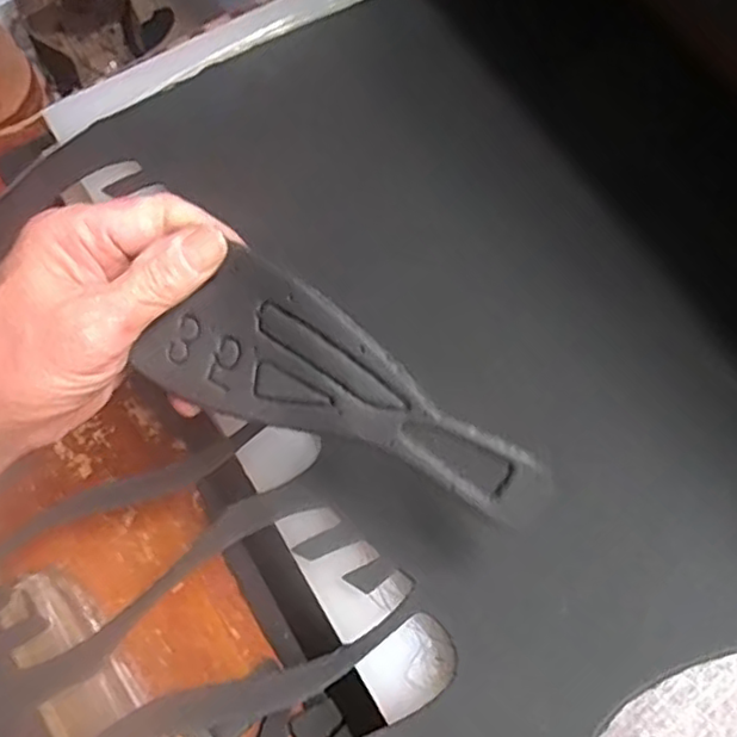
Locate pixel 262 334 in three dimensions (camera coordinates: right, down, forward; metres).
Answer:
(-0.040, -0.013, 0.271)

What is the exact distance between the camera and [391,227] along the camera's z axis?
447 millimetres

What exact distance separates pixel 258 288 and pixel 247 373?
0.108ft

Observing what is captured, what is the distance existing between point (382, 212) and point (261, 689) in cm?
27.6

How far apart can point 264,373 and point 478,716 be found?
0.534 feet

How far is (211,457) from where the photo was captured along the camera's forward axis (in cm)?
35.1

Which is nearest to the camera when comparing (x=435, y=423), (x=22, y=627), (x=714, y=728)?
(x=435, y=423)

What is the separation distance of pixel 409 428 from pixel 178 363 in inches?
3.73

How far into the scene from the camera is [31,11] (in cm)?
69.9

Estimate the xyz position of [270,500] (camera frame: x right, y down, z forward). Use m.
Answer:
(-0.045, 0.061, 0.333)

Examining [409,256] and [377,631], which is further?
[409,256]

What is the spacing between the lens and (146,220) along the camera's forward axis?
280 millimetres

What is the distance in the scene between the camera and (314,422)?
27.0 cm

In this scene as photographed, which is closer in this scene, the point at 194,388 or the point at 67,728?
the point at 194,388

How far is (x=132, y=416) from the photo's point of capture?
1.342ft

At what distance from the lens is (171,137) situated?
0.418 meters

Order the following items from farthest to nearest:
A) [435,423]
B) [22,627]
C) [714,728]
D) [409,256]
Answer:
[409,256]
[22,627]
[714,728]
[435,423]

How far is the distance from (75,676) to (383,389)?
19.8 cm

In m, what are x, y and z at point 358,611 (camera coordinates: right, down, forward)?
(-0.004, 0.106, 0.315)

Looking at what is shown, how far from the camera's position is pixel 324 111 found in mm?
438

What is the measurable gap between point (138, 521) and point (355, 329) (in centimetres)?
20.2

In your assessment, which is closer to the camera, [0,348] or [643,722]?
[0,348]

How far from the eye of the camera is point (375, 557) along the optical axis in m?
0.323
